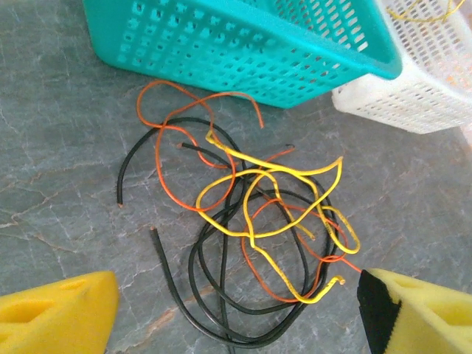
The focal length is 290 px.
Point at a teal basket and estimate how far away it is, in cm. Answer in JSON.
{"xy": [284, 51], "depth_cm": 20.3}
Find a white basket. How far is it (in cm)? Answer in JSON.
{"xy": [428, 99], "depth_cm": 30.5}
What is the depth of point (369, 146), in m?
0.367
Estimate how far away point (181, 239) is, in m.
0.199
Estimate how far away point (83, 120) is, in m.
0.199
